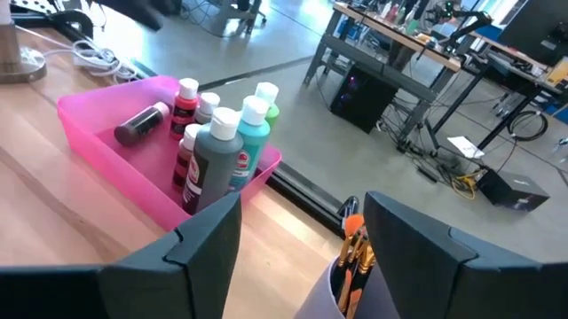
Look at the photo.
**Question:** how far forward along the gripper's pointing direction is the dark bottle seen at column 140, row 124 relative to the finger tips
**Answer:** About 12.8 in.

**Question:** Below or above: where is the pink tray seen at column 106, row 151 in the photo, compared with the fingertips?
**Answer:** Above.

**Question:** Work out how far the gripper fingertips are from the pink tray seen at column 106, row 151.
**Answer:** About 12.0 in.

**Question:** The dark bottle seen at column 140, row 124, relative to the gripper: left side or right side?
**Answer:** Left.

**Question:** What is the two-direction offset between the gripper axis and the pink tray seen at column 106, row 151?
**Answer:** Left: 8.4 in, then down: 2.2 in.

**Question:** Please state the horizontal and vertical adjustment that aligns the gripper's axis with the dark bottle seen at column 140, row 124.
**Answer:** Left: 8.8 in, then down: 2.0 in.

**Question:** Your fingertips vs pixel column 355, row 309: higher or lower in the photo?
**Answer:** Higher.

